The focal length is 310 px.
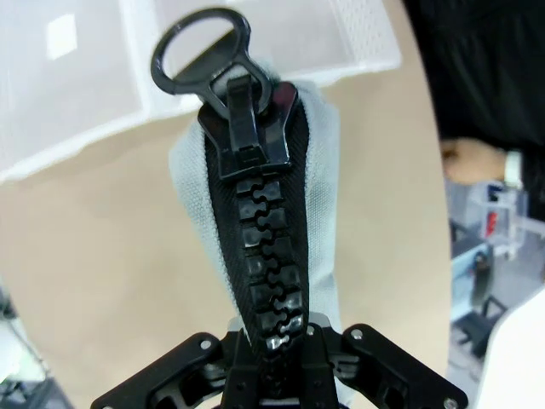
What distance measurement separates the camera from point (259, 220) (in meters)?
0.08

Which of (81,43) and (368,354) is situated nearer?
(368,354)

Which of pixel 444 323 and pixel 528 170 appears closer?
pixel 528 170

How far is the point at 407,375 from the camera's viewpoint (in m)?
0.08

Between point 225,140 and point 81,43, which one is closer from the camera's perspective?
point 225,140

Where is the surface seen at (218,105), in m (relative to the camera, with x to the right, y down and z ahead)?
(-0.016, -0.032, 0.089)

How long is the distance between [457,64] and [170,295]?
0.46m

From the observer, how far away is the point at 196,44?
10.89 inches

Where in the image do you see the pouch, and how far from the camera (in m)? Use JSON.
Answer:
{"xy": [319, 214], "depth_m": 0.104}

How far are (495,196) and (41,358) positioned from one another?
179.8 cm

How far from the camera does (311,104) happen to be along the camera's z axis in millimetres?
95

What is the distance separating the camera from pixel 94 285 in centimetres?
31.5

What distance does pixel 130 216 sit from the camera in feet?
1.00

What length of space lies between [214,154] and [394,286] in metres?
0.34

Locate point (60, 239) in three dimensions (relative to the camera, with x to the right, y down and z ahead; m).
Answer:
(-0.248, 0.034, 0.300)

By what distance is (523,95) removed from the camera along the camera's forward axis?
0.872 ft

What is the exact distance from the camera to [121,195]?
300 millimetres

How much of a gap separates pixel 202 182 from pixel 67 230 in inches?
11.85
